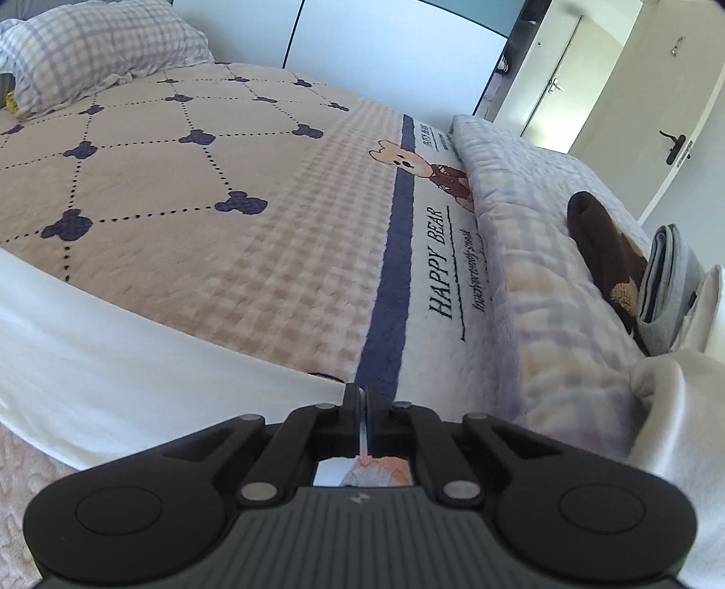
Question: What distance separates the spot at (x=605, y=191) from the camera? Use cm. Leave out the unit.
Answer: 81.3

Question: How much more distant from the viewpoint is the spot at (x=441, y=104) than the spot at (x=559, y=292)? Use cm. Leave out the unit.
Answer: 108.0

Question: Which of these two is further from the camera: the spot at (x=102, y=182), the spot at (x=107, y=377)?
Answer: spot at (x=102, y=182)

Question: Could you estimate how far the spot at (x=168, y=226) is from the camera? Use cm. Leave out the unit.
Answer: 32.1

